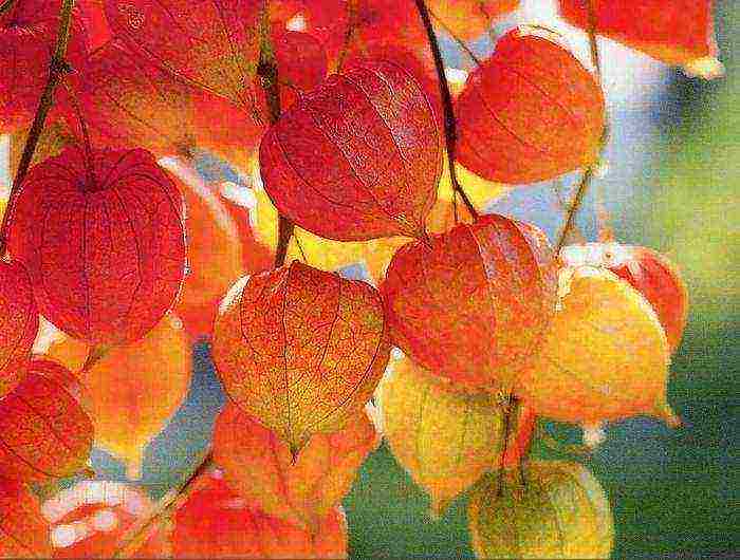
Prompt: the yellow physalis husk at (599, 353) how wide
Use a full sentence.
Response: Edge to edge, the yellow physalis husk at (599, 353) spans 1.7 in.

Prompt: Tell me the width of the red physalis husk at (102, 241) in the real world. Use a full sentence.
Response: Edge to edge, the red physalis husk at (102, 241) spans 1.8 in.

